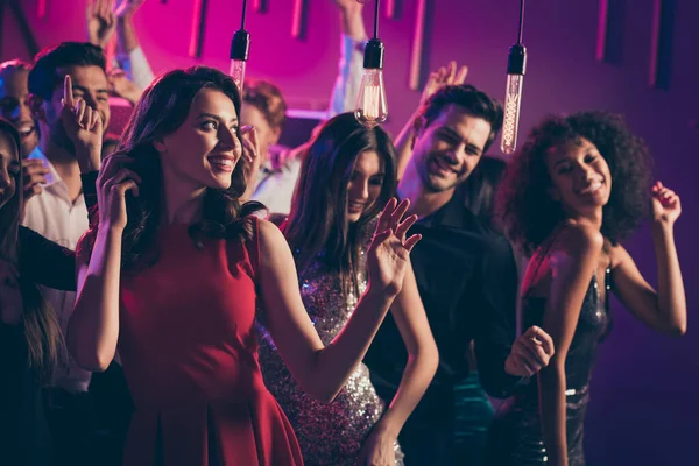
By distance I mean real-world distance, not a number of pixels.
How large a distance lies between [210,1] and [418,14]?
4.02ft

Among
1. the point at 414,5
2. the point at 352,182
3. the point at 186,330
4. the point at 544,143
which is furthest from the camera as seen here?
the point at 414,5

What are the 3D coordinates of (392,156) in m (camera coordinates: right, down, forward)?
(0.12, -0.22, 2.60)

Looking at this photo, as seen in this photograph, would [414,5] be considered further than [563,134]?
Yes

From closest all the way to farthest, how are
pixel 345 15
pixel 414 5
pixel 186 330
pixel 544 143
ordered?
pixel 186 330 → pixel 544 143 → pixel 345 15 → pixel 414 5

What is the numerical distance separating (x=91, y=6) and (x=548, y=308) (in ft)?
7.11

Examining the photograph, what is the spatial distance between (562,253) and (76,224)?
1593mm

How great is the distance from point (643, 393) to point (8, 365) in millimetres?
3168

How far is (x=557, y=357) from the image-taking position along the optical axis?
2.65m

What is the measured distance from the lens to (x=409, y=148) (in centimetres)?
343

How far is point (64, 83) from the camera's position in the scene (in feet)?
8.89

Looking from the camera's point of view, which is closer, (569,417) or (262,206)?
(262,206)

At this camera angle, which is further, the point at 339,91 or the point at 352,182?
the point at 339,91

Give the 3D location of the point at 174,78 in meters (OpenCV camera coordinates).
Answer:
(-0.39, -0.34, 1.97)

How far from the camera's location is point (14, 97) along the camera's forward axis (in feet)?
10.7

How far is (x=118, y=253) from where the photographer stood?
6.01 feet

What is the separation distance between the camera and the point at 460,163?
295 cm

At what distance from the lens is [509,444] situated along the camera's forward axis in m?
2.74

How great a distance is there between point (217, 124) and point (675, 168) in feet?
9.63

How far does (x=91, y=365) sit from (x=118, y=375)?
1.04m

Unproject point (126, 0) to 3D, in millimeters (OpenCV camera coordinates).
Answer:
(-989, -1031, 3936)

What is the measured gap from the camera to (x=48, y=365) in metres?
2.19

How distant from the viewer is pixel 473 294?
2.84 meters
